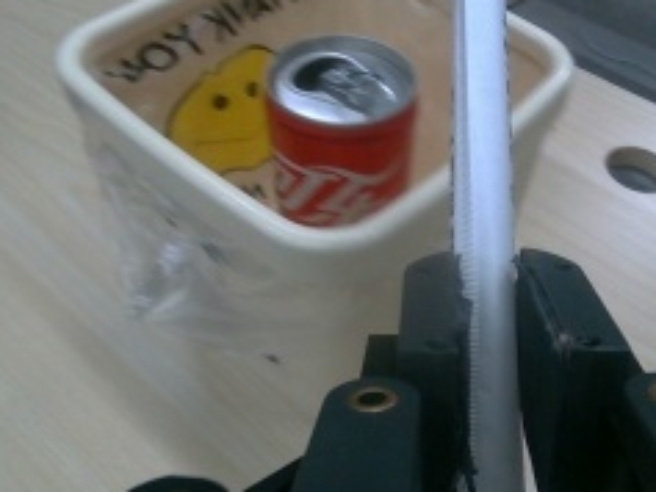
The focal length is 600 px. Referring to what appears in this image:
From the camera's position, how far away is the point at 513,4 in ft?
5.827

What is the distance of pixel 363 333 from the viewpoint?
0.225 m

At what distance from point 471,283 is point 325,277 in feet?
0.308

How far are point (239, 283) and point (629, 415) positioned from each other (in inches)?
6.54

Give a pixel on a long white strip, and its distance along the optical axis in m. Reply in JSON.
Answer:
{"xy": [483, 134], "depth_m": 0.105}

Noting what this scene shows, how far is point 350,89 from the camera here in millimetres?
217

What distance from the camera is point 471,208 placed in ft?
0.320

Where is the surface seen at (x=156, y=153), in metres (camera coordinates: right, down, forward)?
(-0.053, -0.029, 0.204)

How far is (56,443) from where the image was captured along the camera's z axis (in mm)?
299

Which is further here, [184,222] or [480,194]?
[184,222]

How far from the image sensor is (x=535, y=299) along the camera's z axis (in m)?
0.080

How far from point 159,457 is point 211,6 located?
0.676 ft

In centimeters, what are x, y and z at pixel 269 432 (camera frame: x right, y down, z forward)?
(-2.7, 9.0, 29.6)

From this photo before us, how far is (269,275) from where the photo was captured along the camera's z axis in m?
0.196

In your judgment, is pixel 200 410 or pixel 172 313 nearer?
pixel 172 313

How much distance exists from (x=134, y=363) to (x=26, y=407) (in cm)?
5.0

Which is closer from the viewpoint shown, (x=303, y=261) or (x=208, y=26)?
(x=303, y=261)

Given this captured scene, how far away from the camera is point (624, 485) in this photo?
0.209 ft
